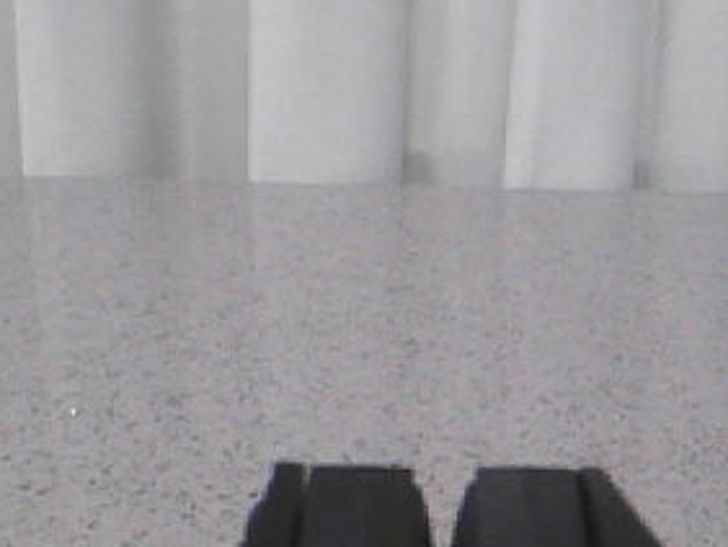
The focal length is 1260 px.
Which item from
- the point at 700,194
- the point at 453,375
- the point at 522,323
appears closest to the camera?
the point at 453,375

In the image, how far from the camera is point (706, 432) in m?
0.40

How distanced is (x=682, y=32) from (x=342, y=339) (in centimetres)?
34.0

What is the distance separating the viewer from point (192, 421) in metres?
0.42

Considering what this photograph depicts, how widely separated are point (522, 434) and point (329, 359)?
93mm

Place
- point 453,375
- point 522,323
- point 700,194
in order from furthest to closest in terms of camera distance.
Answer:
point 700,194 → point 522,323 → point 453,375

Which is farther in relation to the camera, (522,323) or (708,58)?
(708,58)

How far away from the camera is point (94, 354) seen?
47.6cm

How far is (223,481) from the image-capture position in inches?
14.83

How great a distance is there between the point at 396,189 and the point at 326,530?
0.62 meters

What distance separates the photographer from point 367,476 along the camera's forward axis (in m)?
0.11

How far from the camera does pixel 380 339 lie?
487 millimetres

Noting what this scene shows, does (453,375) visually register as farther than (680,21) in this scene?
No

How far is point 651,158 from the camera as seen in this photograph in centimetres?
73.9

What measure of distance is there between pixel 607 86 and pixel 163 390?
368 millimetres

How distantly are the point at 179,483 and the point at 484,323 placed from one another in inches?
6.65

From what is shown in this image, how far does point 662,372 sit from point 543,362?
0.04m

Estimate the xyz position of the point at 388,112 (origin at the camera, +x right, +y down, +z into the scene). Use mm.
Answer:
(14, -93, 727)

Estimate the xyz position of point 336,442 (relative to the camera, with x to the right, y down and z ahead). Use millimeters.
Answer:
(-8, 53, 400)

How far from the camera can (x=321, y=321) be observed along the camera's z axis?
0.51m

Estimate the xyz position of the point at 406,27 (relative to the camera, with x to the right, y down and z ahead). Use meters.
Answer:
(0.024, -0.140, 0.719)

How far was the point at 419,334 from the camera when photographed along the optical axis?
0.49 meters
